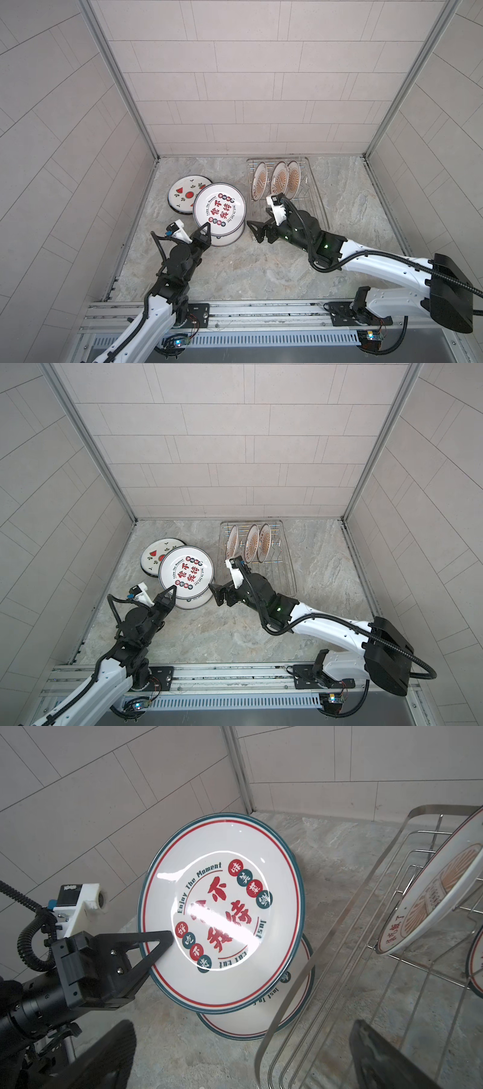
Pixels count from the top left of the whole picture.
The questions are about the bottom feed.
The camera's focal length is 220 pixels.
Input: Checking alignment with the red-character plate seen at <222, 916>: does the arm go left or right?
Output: left
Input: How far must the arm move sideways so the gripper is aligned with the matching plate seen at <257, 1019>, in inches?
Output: 1.2 to the right
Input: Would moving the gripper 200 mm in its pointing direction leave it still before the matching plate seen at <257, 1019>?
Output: No.
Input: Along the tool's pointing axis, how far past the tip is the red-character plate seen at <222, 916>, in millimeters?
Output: 158
